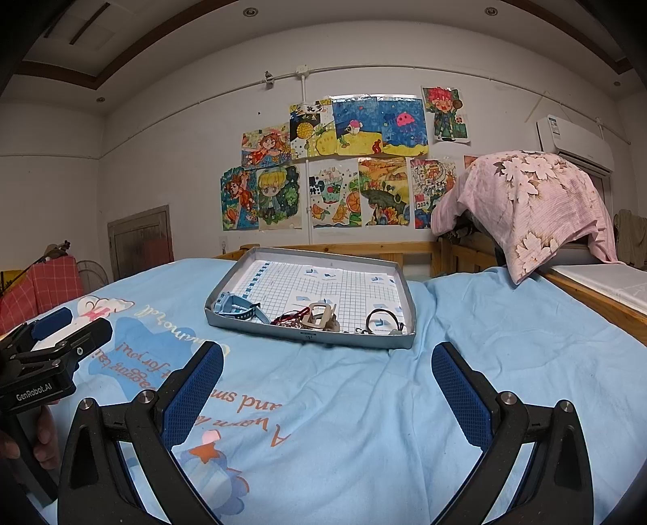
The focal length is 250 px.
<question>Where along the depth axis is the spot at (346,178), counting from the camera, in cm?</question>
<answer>Around 123.1cm.</answer>
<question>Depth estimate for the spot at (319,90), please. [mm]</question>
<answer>Around 1137mm.</answer>
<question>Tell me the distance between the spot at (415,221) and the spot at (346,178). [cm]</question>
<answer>Around 42.0cm.</answer>
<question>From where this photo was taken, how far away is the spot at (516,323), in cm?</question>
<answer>Around 29.1cm.</answer>
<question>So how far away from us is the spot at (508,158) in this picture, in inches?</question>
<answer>Around 20.4in.</answer>
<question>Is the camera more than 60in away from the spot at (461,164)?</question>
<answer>No.</answer>
